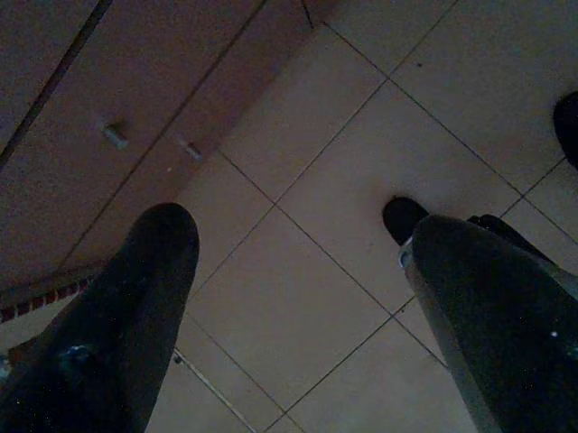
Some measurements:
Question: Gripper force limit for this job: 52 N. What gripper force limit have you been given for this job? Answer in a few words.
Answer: 52 N

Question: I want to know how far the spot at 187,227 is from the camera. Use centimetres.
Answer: In this image, the depth of the spot at 187,227 is roughly 9.1 centimetres.

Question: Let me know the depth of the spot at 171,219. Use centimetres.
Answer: The distance from the camera to the spot at 171,219 is 8.8 centimetres.

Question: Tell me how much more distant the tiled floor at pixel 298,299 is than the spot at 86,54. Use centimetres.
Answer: In this image, the tiled floor at pixel 298,299 is behind the spot at 86,54 by roughly 42.4 centimetres.

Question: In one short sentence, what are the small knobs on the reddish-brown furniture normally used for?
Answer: They are normally used for pulling a drawer or door open.

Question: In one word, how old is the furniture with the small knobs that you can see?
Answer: Unknown

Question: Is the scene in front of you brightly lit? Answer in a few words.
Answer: No, it's quite dim.

